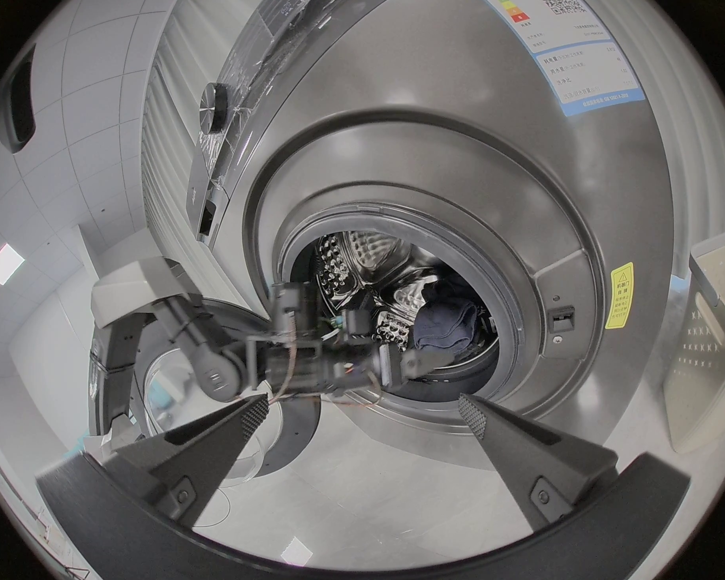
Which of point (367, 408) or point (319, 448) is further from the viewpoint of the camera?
point (319, 448)

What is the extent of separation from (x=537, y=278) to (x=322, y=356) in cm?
20.4

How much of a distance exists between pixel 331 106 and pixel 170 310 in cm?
24.6

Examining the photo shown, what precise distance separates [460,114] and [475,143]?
0.02 m

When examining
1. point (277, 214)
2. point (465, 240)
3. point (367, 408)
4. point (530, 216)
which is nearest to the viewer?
point (530, 216)

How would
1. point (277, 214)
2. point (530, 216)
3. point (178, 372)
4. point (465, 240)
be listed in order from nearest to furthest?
point (530, 216), point (465, 240), point (277, 214), point (178, 372)

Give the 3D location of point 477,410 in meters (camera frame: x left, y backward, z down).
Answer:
(-0.053, -0.078, 0.055)

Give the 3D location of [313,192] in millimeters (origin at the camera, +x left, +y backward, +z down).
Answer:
(46, -179, -92)

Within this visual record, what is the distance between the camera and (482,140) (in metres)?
0.09

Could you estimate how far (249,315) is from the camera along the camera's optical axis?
33.6 cm

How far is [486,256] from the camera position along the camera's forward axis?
5.30 inches

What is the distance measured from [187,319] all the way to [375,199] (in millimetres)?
221

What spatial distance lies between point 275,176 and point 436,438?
0.50 metres

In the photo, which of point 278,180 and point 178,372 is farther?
point 178,372

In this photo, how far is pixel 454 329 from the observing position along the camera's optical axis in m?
0.33

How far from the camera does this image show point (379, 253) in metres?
0.53

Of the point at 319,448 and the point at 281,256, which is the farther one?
the point at 319,448

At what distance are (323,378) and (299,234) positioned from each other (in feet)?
0.51

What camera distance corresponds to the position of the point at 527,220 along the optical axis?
0.11 metres

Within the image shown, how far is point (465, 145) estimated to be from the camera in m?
0.10

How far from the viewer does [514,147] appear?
0.277ft

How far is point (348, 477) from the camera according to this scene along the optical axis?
1.639ft

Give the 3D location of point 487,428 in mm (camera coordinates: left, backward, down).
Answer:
(-55, -70, 61)
